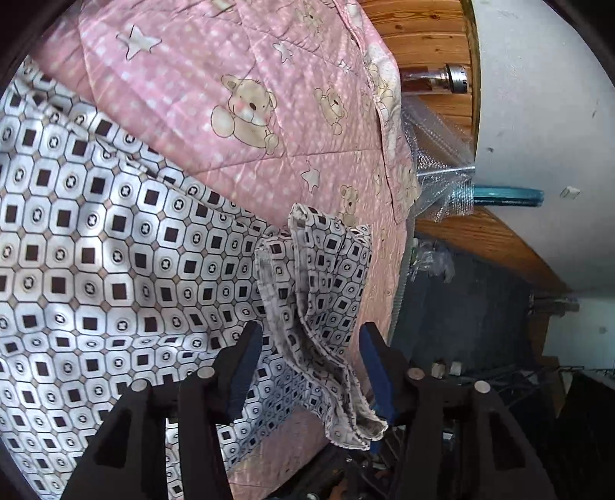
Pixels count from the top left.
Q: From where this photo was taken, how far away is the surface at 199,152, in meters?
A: 0.113 meters
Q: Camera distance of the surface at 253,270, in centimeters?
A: 15.9 centimeters
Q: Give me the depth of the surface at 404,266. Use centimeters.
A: 63.8 centimeters
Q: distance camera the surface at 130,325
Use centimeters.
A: 9.0 centimeters
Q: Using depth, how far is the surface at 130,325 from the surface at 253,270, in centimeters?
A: 8.9 centimeters
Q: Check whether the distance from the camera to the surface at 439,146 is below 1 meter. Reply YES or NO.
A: YES
